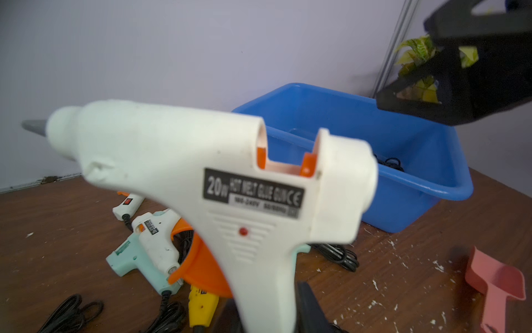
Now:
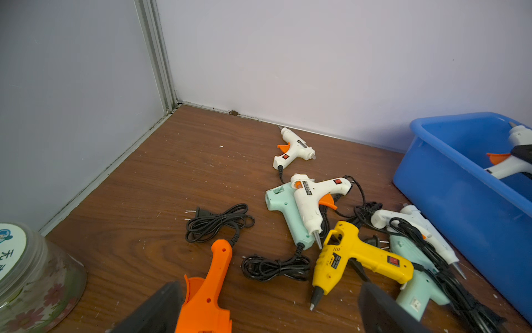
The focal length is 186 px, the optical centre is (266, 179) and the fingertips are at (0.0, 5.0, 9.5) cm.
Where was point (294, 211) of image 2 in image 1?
[147, 260]
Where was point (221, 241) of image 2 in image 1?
out of view
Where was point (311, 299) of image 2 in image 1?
out of view
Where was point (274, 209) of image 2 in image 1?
[126, 271]
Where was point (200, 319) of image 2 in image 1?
out of view
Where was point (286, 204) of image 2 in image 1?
[136, 258]
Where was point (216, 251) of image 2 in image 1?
out of view
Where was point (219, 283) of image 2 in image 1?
out of view
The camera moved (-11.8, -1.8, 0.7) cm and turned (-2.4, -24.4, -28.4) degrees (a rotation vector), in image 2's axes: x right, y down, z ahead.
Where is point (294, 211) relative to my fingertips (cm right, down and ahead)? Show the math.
Match in image 1: (147, 260)
Lens distortion: small
With the camera's turn undone = (147, 260) rotated by (2.4, 24.4, 28.4) degrees = (220, 201)
Disparity in x = 220 - 294 = -74 px
Pixels from centre = 220 - 266 = -46 px
Depth = (focal length * move right - pixels from centre * move ahead) / disparity = (186 * (-11.8) - (-46) * 0.7) / (-74) = (-2194.8 - (-32.2)) / (-74) = -2162.6 / (-74) = 29.2 cm
Right of the camera ≈ 4.4 cm
Down from the camera ≈ 4.7 cm
From the fingertips = (right, down, depth) - fingertips = (4.4, 4.7, 29.2) - (0.0, 5.0, 9.5) = (4.4, -0.3, 19.7) cm
Between the fingers? no
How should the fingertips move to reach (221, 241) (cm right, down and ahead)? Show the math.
Match in image 1: out of view, so can't triangulate
Depth by eye ≈ 25.5 cm
Right of the camera ≈ -6.1 cm
Down from the camera ≈ 7.8 cm
From the fingertips = (right, down, depth) - fingertips = (-6.1, 7.8, 25.5) - (0.0, 5.0, 9.5) = (-6.1, 2.8, 16.0) cm
Between the fingers? no
